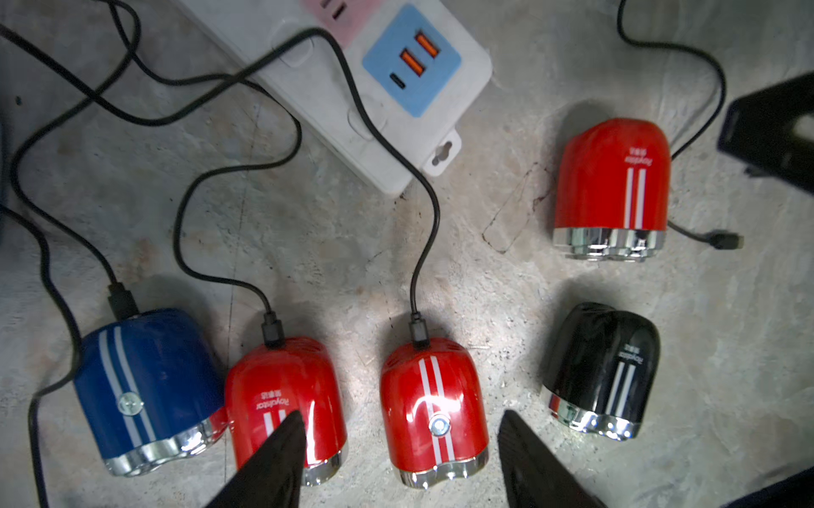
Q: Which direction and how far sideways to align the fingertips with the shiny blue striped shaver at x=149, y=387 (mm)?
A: Just about 115 mm to the left.
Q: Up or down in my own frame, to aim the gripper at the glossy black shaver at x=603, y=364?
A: In the gripper's own frame, pointing straight at the glossy black shaver at x=603, y=364 requires the gripper to move down.
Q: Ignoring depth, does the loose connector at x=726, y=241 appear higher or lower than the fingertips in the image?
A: The loose connector at x=726, y=241 is higher in the image.
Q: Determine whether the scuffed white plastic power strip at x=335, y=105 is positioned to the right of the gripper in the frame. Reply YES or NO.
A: NO.
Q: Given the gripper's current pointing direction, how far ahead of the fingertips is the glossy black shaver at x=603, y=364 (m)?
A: Looks like 0.052 m.
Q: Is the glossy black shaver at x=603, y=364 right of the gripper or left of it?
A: It's right for the glossy black shaver at x=603, y=364.
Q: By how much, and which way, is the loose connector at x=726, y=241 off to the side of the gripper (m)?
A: 0.211 m to the right or so.
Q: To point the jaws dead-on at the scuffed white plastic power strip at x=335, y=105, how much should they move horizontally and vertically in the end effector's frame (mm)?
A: Go 30 mm to the left and 88 mm up.
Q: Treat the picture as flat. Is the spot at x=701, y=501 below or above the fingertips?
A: The spot at x=701, y=501 appears below the fingertips in the picture.
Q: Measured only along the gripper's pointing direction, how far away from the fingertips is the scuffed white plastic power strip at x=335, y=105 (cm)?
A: 8.2 cm more.
